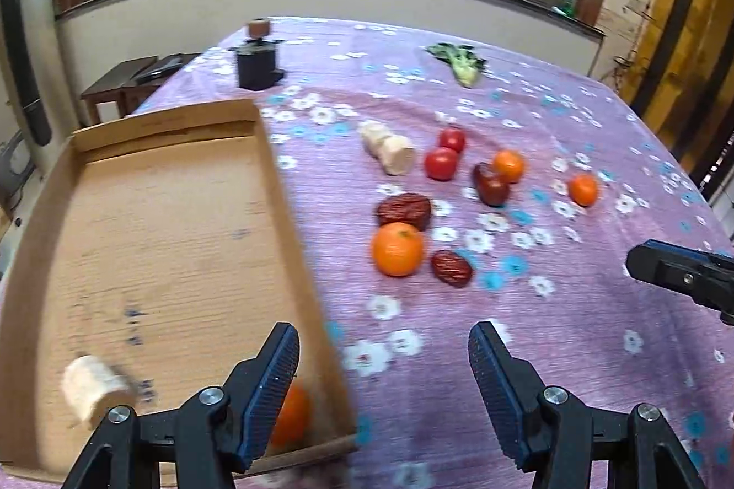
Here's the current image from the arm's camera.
> Drag the cardboard tray at pixel (159, 258) horizontally toward the nearest side edge of the frame. Which of its sides is at the front, left or right?
Left.
> Panning which way, right or left, would bring the cardboard tray at pixel (159, 258) through the centre of the view before it exits?
Left.
